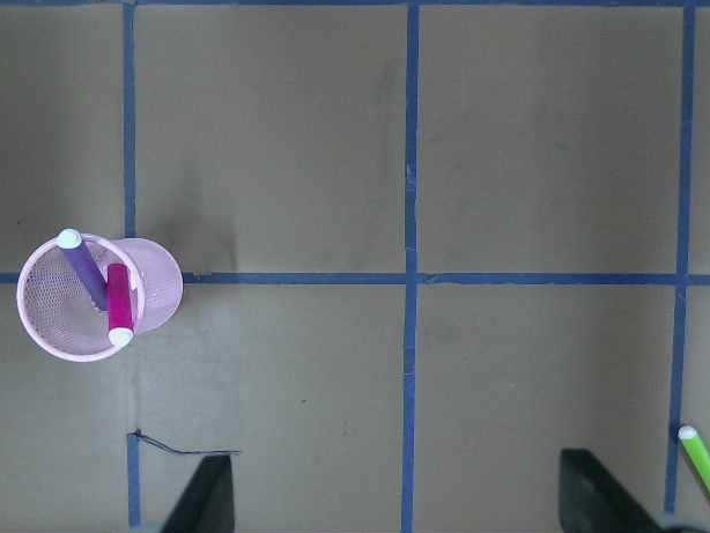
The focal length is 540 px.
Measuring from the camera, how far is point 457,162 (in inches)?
18.39

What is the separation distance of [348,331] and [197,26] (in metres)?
0.29

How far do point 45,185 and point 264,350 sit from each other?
23.9cm

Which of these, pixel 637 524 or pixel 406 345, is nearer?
pixel 637 524

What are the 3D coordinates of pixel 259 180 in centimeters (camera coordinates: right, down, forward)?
(-8.3, -7.4, 46.8)

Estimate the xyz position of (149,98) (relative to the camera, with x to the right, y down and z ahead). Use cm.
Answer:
(-17.7, -14.5, 46.4)

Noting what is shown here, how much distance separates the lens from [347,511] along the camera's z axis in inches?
19.01

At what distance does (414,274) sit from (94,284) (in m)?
0.25

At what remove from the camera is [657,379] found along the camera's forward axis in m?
0.48

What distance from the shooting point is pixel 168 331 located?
47.4 centimetres

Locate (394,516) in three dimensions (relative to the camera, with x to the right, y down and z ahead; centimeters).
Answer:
(3.6, 22.5, 48.3)

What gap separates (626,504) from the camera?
11.4 cm

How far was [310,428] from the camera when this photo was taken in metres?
0.48

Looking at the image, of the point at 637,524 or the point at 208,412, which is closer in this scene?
the point at 637,524

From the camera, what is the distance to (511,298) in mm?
473

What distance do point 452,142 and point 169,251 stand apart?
26.4 centimetres

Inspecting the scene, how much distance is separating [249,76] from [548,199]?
28.0 centimetres

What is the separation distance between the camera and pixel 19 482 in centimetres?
48.1

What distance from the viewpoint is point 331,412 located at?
47.8 cm

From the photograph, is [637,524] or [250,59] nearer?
[637,524]

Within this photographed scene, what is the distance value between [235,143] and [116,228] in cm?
12.8
